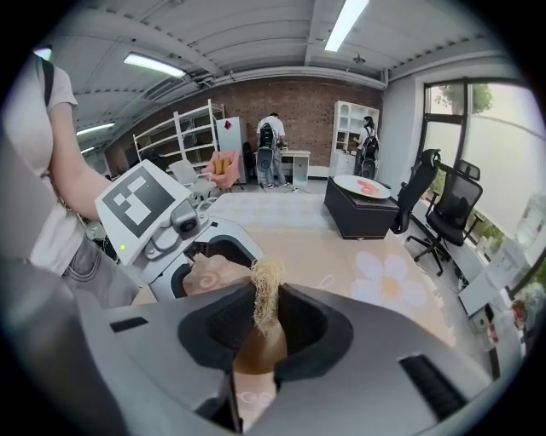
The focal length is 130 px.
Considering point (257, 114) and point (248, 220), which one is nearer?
point (248, 220)

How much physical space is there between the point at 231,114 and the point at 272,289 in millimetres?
3770

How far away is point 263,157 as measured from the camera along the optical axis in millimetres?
2506

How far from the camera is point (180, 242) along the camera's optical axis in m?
0.121

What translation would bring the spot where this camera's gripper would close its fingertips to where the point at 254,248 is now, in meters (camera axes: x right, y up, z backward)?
(-0.013, 0.017, -0.059)

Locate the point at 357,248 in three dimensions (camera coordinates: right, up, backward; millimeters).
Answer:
(199, -62, -256)

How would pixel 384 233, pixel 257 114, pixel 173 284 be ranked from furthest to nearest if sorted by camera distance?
pixel 257 114
pixel 384 233
pixel 173 284

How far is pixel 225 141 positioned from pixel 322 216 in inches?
115.38

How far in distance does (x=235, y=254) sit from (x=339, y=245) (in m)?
0.228

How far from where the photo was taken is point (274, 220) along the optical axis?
14.22 inches

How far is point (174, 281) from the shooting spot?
109 millimetres

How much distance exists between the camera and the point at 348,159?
7.515ft

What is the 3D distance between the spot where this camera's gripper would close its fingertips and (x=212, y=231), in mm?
87

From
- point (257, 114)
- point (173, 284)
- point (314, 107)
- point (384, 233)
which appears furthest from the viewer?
point (257, 114)

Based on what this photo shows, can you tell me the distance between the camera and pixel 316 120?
2.450 metres

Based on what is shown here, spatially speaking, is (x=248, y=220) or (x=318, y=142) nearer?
(x=248, y=220)

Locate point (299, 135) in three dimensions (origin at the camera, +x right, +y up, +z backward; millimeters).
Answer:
(696, 2053, -2723)

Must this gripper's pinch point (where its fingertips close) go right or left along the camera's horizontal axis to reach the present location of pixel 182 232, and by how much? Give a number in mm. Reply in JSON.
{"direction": "left", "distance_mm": 82}

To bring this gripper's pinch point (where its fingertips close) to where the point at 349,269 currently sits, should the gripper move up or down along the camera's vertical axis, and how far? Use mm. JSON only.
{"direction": "down", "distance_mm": 41}

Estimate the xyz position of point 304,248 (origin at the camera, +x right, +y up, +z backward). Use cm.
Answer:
(7.6, -6.0, -27.1)

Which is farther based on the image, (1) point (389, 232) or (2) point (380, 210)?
(1) point (389, 232)

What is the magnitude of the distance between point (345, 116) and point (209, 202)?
130.43 inches

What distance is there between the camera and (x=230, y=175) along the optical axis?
89.33 inches

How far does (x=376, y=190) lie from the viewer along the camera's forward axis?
267 mm

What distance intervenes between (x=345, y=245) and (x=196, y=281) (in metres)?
0.323

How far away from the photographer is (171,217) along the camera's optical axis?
0.346 feet

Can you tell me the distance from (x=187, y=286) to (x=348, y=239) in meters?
0.362
